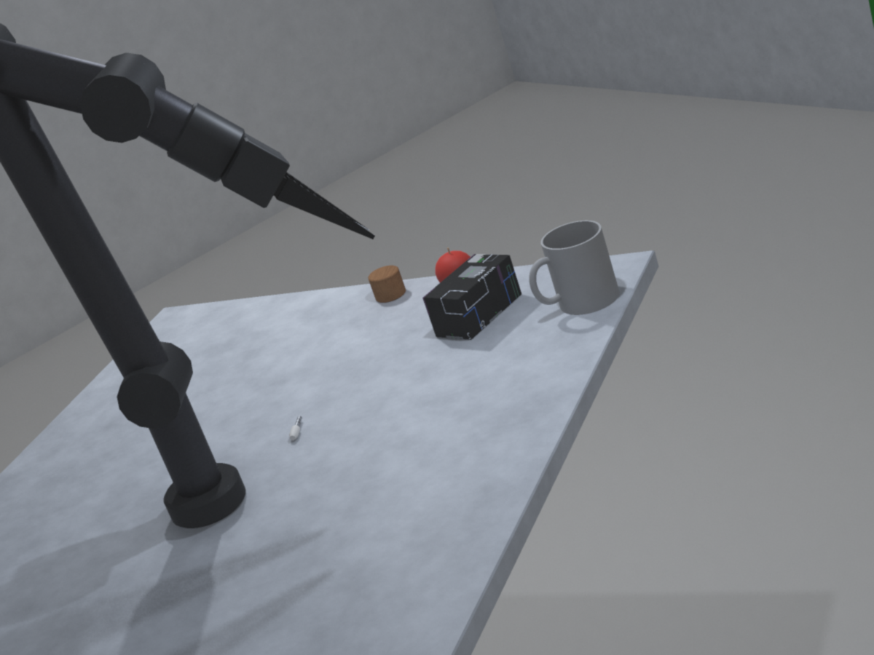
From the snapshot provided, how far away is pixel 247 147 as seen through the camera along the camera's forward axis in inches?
65.01

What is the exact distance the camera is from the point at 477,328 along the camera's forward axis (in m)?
2.144

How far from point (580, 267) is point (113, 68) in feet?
2.354

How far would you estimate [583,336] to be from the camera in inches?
80.41

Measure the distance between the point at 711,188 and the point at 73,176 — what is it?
211.4 centimetres

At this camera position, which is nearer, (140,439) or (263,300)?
(140,439)

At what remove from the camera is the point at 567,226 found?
2.130 metres

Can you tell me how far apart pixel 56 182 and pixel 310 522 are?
0.502 meters

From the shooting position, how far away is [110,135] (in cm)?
165.8

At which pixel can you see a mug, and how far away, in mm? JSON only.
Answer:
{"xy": [577, 268], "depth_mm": 2068}

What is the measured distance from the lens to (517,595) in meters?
3.066

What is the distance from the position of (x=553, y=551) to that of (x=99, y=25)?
9.017 ft

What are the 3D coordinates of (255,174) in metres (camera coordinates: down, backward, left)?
(-0.168, -1.659, 0.199)

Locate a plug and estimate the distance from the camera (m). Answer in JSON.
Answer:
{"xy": [295, 429], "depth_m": 2.034}

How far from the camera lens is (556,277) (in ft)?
6.867

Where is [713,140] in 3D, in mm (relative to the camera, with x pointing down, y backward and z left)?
(-606, -4904, -896)

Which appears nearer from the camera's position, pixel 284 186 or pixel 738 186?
pixel 284 186

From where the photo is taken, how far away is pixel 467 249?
4.728m

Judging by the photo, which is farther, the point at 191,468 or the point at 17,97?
the point at 191,468
